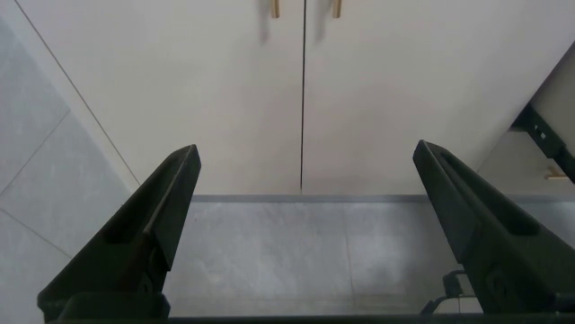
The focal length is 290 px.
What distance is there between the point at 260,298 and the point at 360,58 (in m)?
0.527

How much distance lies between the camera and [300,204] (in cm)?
80.2

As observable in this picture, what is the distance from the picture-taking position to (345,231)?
748mm

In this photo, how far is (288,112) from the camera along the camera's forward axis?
515 millimetres

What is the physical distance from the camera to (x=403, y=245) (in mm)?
723

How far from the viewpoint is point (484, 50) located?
1.404ft

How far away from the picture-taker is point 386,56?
1.426 ft

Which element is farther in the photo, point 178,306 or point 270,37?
point 178,306

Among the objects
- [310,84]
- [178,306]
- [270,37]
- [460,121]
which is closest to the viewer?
[270,37]

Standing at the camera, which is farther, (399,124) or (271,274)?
(271,274)

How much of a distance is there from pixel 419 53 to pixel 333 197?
17.53 inches

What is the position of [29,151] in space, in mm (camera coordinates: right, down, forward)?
(-387, -19, 441)

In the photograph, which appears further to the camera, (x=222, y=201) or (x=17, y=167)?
(x=222, y=201)

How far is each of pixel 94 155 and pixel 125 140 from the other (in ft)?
0.250

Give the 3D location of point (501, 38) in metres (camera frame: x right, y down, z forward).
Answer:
(0.313, -0.181, 0.414)

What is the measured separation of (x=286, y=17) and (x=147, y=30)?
7.49 inches

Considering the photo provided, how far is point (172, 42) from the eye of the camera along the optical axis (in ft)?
1.359

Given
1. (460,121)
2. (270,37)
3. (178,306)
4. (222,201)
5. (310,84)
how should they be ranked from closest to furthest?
1. (270,37)
2. (310,84)
3. (460,121)
4. (178,306)
5. (222,201)

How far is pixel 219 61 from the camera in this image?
437 mm

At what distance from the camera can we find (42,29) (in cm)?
39.7

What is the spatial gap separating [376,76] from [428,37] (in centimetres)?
8.7

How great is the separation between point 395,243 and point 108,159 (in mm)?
683

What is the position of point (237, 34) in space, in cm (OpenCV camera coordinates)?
(-6.5, -18.0, 40.6)
